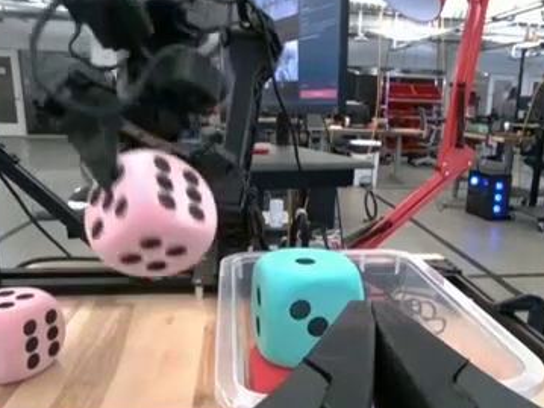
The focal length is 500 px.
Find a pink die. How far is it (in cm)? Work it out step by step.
Pixel: (8, 323)
Edges: (7, 288), (7, 382)
Size in pixels = 382 - 288 = 94 px
Real size ≈ 9.8 cm
Distance = focal length · real size / size in pixels = 500 · 9.8 / 94 = 52.1 cm
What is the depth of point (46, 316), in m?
0.514
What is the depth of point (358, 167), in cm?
129.4
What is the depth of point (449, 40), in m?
5.648
